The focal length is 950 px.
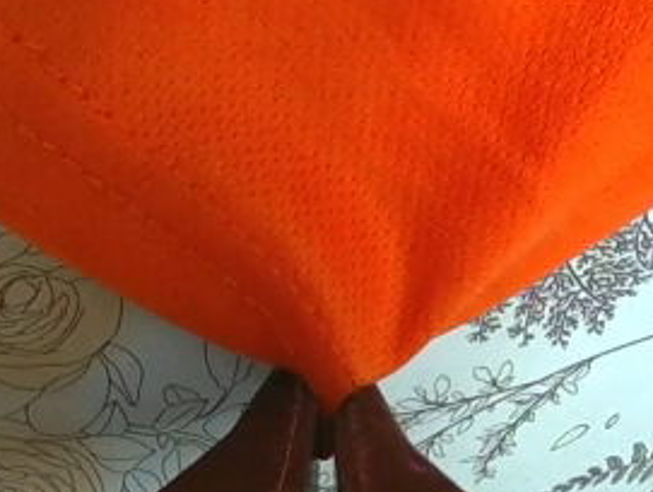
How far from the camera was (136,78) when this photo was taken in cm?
10.3

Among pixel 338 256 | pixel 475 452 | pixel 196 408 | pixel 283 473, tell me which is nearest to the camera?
pixel 283 473

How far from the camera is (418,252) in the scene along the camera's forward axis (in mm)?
127

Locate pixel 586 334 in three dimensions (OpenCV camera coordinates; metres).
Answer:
(0.046, 0.015, 0.165)

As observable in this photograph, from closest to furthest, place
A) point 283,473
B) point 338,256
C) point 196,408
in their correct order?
point 283,473, point 338,256, point 196,408

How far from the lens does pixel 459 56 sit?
0.371 feet

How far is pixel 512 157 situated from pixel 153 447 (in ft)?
0.242

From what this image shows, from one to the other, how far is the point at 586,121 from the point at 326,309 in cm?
4.2

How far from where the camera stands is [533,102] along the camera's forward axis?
0.118m

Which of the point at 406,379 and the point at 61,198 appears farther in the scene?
the point at 406,379

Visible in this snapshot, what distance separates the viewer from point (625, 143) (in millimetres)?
124

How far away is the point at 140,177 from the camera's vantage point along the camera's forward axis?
10.9 centimetres

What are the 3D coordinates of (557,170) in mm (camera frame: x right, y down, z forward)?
(30, -10, 124)

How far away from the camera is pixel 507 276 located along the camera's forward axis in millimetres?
137

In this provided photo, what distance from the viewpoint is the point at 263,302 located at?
0.124 metres

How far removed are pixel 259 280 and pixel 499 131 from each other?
0.036 m

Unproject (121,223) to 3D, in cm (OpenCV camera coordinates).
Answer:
(-2.4, -0.3, 11.2)

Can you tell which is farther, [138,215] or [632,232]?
[632,232]

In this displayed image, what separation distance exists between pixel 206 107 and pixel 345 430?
0.041m

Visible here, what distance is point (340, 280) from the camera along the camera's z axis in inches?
4.92

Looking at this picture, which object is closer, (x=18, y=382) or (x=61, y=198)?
(x=61, y=198)
